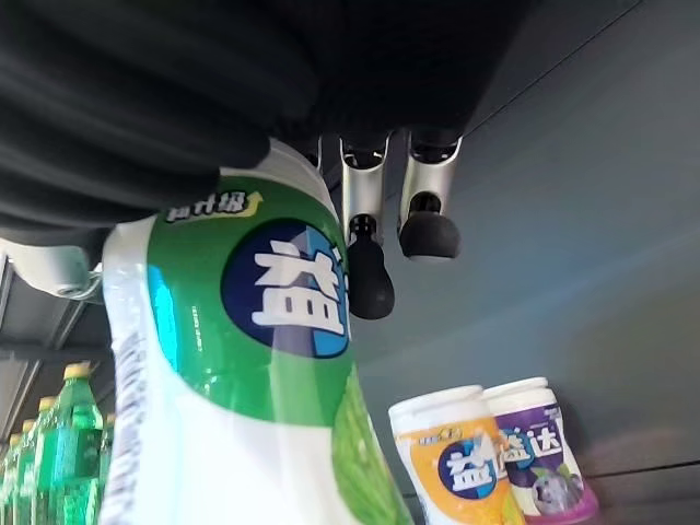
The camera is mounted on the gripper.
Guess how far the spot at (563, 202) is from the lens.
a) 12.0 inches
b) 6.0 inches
a
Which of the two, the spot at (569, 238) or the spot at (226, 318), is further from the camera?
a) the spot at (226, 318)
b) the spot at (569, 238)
b
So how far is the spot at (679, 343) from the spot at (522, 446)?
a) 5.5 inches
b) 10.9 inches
a
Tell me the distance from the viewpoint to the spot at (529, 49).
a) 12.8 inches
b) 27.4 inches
a
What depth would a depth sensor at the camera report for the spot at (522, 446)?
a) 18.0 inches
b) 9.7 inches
b
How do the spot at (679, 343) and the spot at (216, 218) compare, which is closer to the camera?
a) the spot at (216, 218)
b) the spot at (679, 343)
a
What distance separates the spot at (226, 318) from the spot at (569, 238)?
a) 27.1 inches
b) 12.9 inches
b
